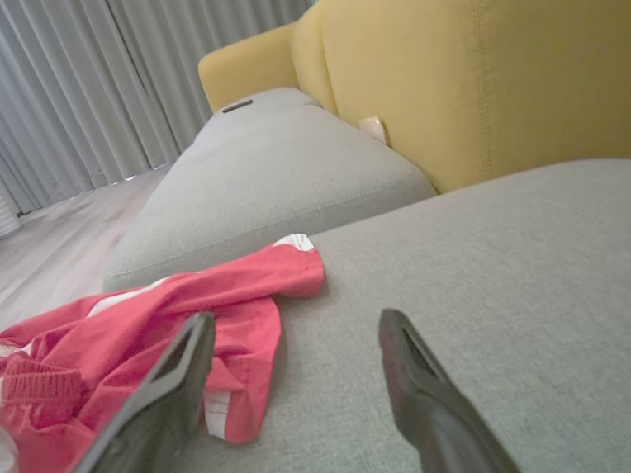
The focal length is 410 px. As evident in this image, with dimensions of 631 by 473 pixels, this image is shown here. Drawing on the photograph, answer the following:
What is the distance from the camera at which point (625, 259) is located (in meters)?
0.252

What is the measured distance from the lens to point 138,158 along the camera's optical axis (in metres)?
3.650

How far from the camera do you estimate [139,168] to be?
3686mm

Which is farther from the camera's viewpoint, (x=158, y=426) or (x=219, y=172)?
(x=219, y=172)

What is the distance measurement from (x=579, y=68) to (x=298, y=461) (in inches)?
21.46

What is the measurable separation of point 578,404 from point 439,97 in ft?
1.653

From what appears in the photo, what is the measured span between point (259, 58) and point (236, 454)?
2800 millimetres

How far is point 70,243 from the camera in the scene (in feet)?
7.250

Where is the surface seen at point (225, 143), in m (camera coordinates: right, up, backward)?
(-0.240, 0.246, -1.113)

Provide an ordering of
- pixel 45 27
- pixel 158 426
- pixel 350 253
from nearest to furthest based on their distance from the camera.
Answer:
pixel 158 426 → pixel 350 253 → pixel 45 27

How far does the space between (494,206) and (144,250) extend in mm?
497

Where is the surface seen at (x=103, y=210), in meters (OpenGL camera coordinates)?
(-1.440, 0.181, -2.726)

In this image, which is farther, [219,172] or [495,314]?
[219,172]

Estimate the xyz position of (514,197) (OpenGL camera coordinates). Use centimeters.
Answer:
(17.6, 3.3, -37.8)

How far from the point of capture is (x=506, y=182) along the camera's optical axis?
0.424 metres

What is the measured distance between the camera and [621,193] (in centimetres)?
33.7

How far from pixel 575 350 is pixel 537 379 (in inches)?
1.09

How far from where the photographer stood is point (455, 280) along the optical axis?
0.272 m

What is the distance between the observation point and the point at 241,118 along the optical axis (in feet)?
5.067

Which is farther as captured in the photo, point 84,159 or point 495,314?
point 84,159

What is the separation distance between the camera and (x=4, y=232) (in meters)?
2.921

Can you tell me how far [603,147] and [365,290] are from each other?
1.479 feet

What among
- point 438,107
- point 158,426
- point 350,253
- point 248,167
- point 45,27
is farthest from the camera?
point 45,27
